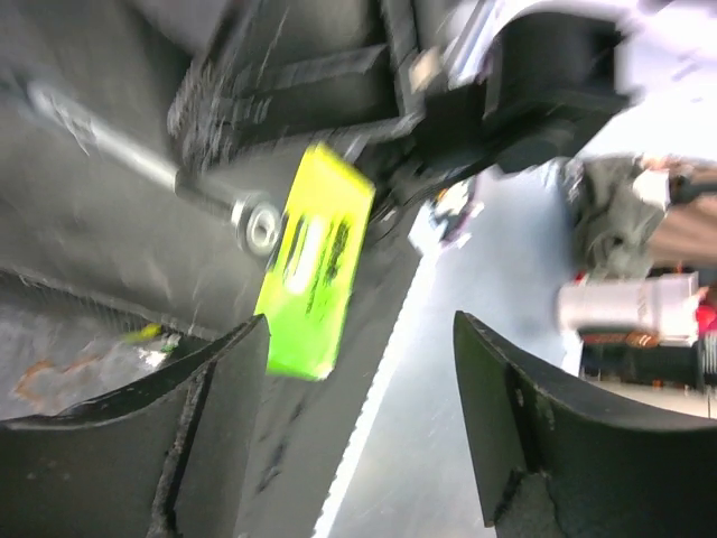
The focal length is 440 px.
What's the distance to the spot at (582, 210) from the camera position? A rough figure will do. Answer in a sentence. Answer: The spot at (582, 210) lies at roughly 734 mm from the camera.
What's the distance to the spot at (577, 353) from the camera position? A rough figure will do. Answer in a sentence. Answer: From where the picture was taken, the spot at (577, 353) is about 743 mm away.
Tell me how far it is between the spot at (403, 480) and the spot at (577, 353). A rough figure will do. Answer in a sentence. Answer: The actual distance between the spot at (403, 480) and the spot at (577, 353) is close to 528 mm.
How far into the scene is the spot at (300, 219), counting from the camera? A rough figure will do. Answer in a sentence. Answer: The range from the camera to the spot at (300, 219) is 198 mm.
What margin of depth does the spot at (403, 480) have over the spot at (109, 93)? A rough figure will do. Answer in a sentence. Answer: From the viewpoint, the spot at (403, 480) is farther than the spot at (109, 93) by approximately 198 mm.
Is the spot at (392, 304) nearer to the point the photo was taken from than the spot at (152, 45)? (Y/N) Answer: N
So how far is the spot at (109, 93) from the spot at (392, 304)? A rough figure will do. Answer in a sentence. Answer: Taking depth into account, the spot at (109, 93) and the spot at (392, 304) are 237 mm apart.
